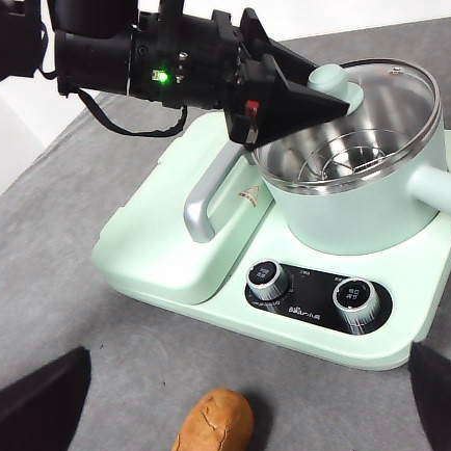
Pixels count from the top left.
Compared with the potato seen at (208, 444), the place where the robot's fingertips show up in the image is higher.
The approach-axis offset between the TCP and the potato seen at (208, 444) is 17.6 cm.
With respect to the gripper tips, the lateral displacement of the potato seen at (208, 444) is 3.2 cm to the left.
